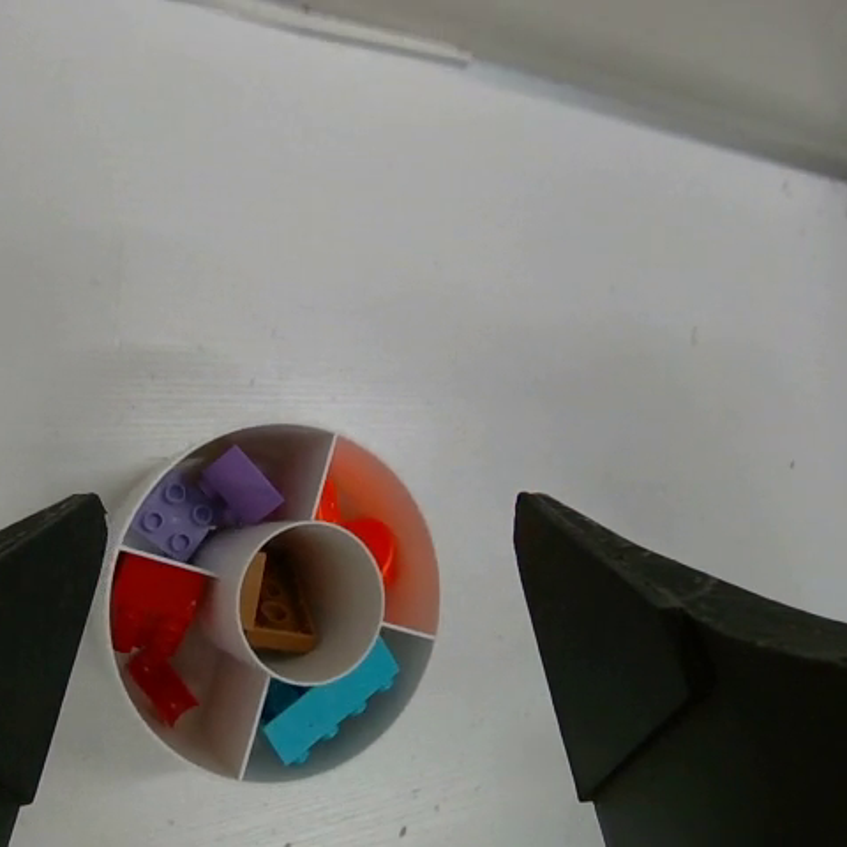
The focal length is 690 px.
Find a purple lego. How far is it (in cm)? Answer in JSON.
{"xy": [233, 480], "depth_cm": 29.3}
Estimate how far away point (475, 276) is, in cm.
47.2
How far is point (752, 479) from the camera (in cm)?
56.6
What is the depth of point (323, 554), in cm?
29.8
